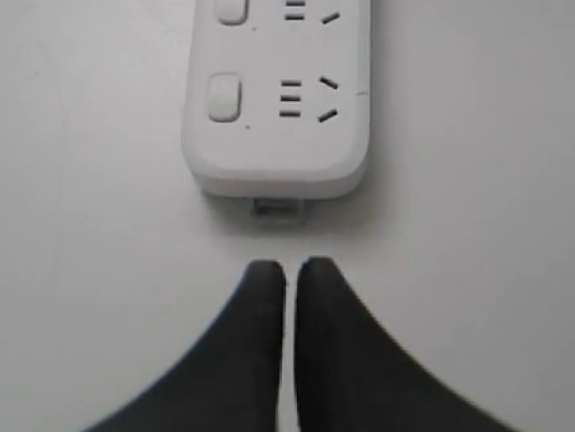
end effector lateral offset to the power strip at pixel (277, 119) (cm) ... 0.5 left
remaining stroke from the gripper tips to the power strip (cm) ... 13.3
